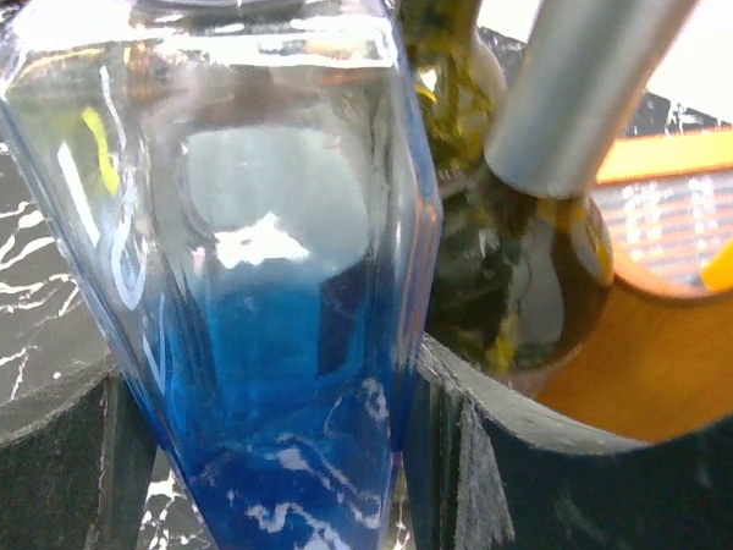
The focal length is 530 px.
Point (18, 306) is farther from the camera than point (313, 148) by 26.9 cm.
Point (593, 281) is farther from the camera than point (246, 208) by 8.9 cm.
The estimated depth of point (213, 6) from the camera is 7.4 cm.
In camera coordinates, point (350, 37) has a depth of 7.3 cm.
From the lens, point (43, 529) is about 6.9 cm away.
